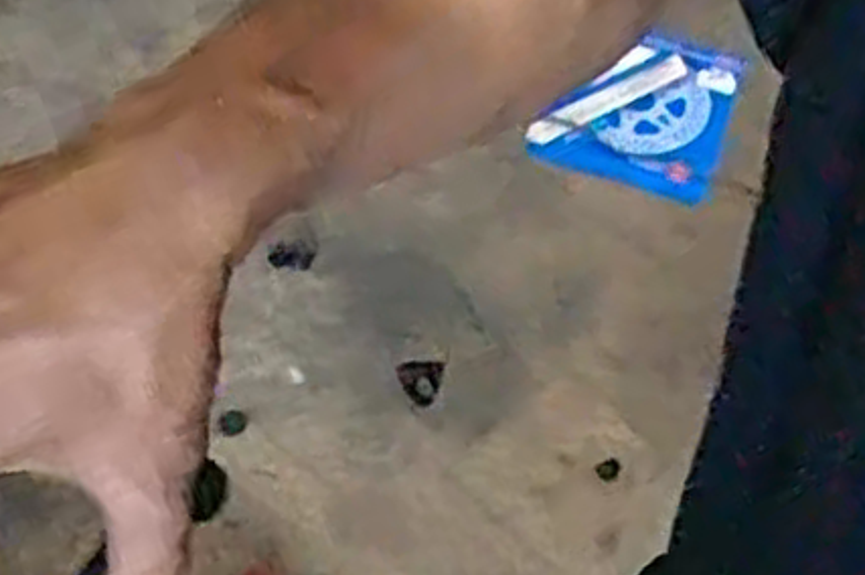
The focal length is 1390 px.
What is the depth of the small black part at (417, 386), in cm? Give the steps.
Opposite edges: (395, 372), (445, 372)
Physical span: about 5.4 cm
Span in pixels = 445 - 395 = 50 px
Depth = focal length * physical span / span in pixels = 1390 * 5.4 / 50 = 150.1 cm
